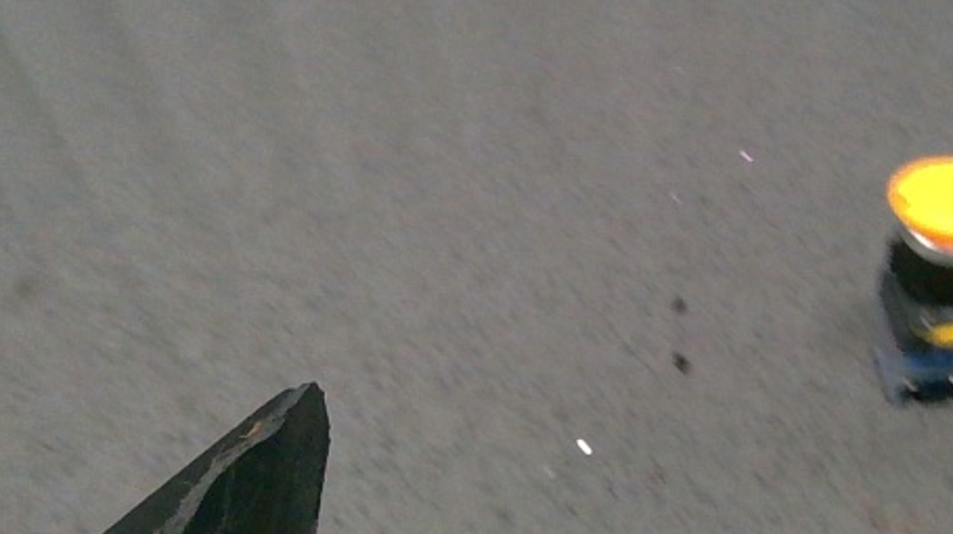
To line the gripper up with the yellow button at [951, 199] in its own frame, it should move 0.101m right and 0.046m down.
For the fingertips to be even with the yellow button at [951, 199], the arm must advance 0.139m.
